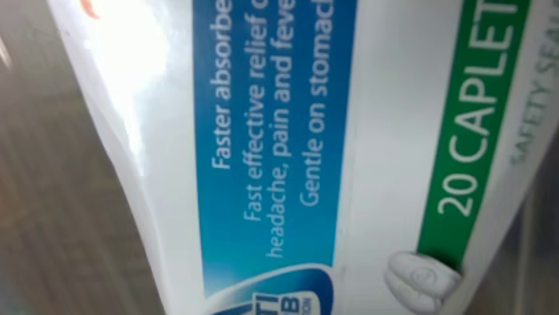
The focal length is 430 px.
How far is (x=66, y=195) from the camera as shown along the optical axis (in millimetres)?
208

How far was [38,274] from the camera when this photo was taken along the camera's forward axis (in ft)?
0.766

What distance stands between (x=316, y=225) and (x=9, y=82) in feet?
0.588

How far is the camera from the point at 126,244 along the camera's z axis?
217 mm

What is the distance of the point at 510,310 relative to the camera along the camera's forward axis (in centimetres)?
19.9

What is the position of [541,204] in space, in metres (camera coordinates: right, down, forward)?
(0.116, 0.021, 0.179)

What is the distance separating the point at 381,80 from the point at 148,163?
1.17 inches

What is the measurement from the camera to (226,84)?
49 millimetres

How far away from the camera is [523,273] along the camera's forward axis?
19.1cm

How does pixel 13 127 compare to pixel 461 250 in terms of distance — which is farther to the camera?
pixel 13 127

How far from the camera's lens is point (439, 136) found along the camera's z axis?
0.048 m

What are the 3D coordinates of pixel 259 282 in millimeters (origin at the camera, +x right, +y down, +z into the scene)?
(-3, 17, 57)

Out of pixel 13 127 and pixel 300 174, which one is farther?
pixel 13 127

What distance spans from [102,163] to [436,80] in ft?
0.588

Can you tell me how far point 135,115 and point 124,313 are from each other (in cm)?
21.9

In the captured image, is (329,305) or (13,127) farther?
(13,127)

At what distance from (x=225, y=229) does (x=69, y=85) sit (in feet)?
0.509

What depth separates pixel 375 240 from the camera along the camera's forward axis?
5.3 cm

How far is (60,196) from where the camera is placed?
20.9cm

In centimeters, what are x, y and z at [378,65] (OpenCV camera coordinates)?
(1.1, -1.0, 4.6)
